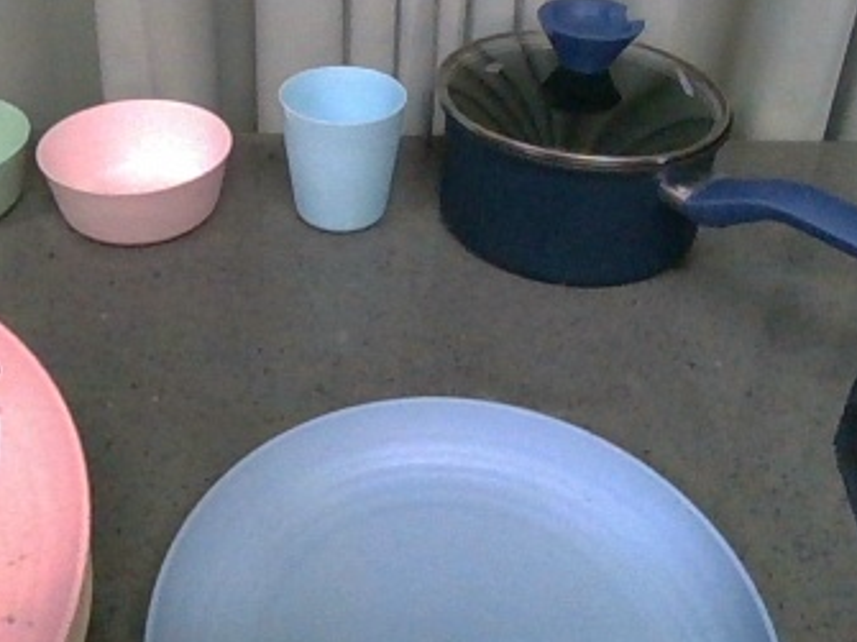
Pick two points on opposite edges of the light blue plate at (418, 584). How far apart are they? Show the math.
Physical size ~ 22.0 cm
Edge pixels: (157, 587), (753, 587)
Size in pixels = 753 - 157 = 596 px
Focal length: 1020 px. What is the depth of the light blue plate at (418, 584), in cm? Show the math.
Distance from the camera = focal length * physical size / size in pixels = 1020 * 22.0 / 596 = 37.7 cm
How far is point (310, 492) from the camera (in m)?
0.425
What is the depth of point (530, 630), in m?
0.378
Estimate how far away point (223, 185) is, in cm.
66.1
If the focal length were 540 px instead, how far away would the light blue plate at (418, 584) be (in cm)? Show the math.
Distance from the camera = focal length * physical size / size in pixels = 540 * 22.0 / 596 = 19.9 cm
